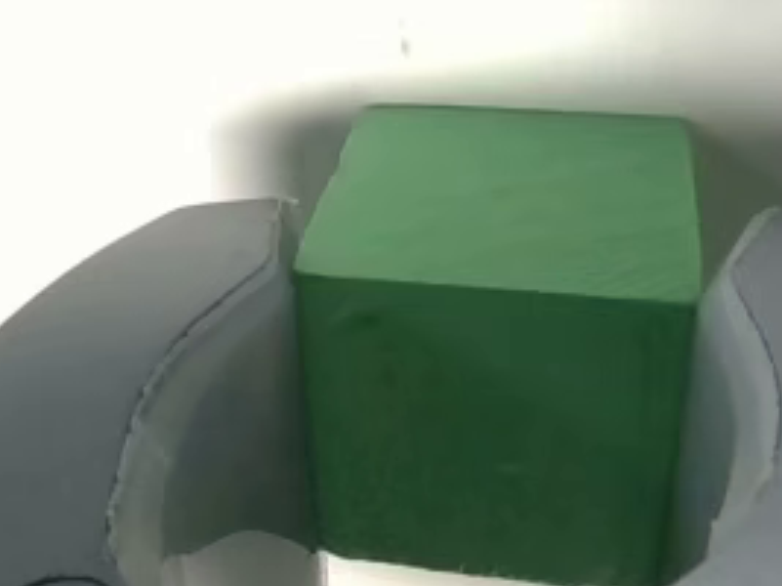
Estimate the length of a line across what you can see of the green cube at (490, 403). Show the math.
Actual size ≈ 5.3 cm
Edge pixels: (479, 576), (509, 111)
Size in pixels = sqrt((509 - 479)^2 + (576 - 111)^2) = 466 px
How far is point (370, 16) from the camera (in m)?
0.139
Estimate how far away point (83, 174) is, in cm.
16.4
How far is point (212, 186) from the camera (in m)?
0.160
